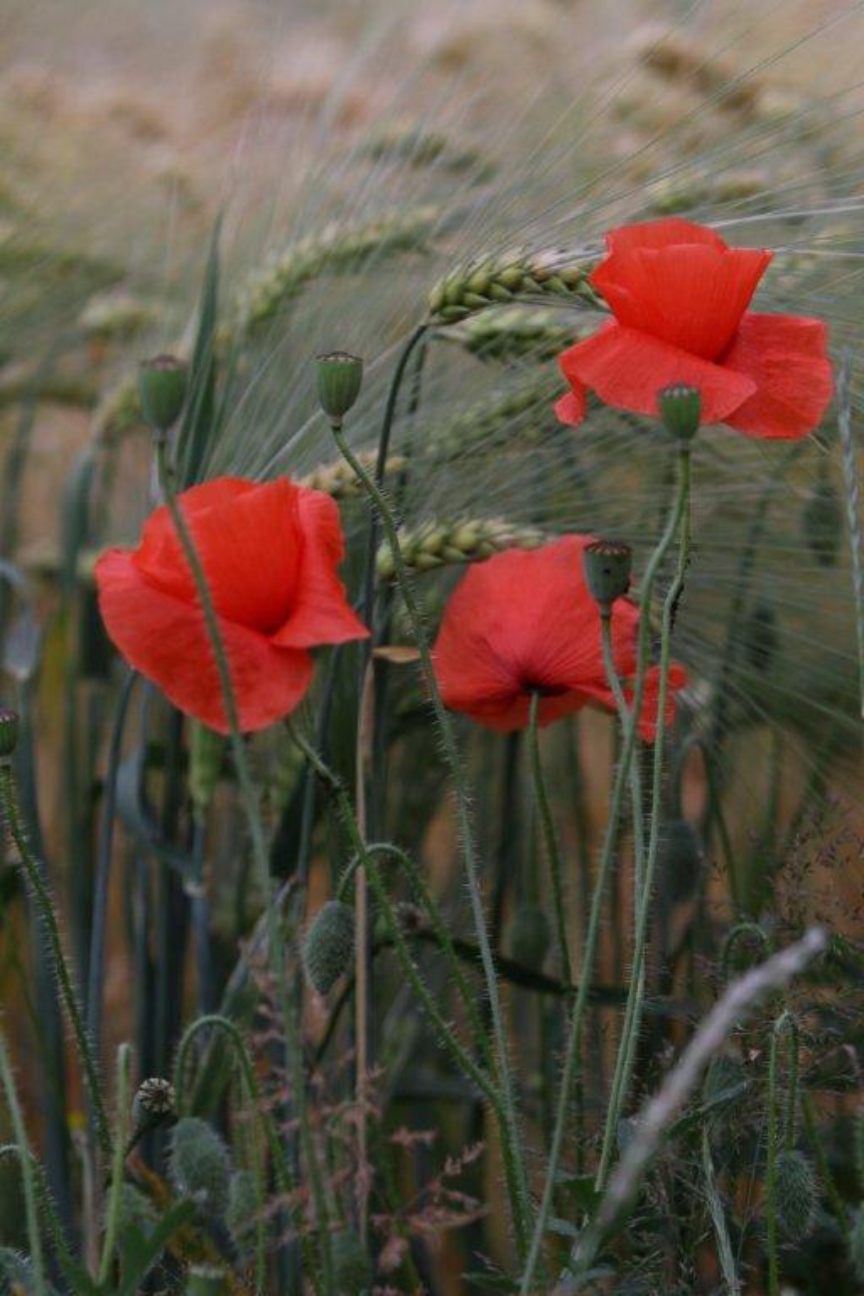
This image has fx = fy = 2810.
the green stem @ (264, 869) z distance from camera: 22.1 inches
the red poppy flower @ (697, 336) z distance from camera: 25.4 inches
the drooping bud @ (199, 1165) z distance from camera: 26.8 inches
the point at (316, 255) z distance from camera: 33.9 inches
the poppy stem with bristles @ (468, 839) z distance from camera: 24.4 inches
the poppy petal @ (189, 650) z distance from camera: 25.3 inches
